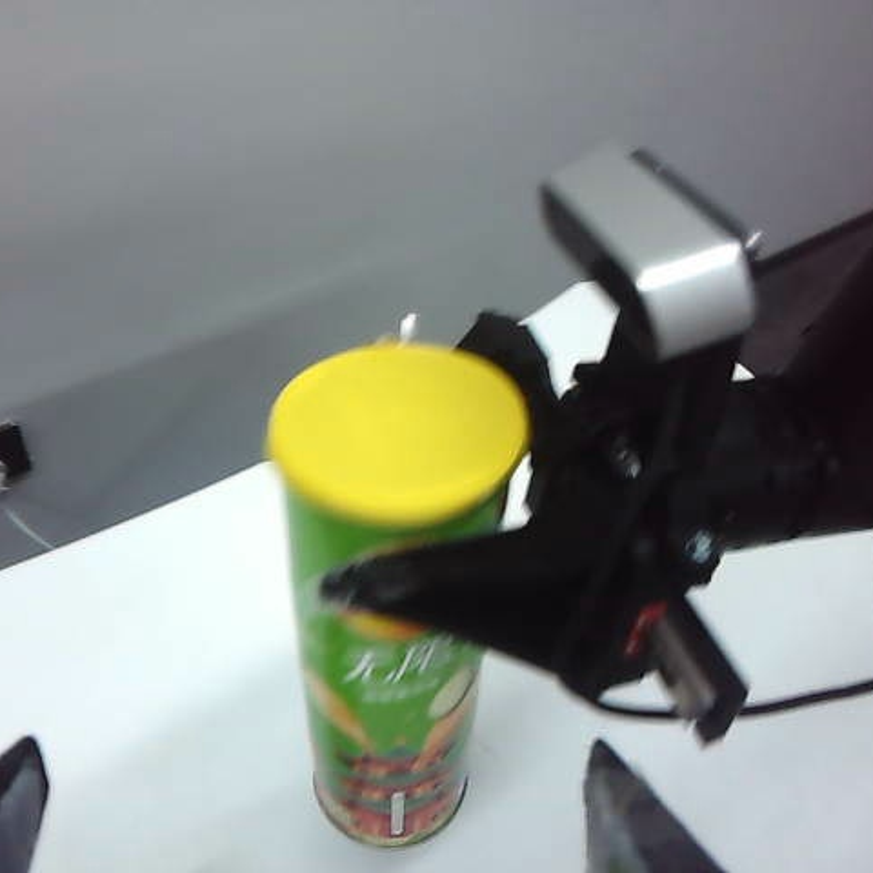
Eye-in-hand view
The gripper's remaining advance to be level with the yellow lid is 12.6 cm.
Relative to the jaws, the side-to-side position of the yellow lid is 0.9 cm right.
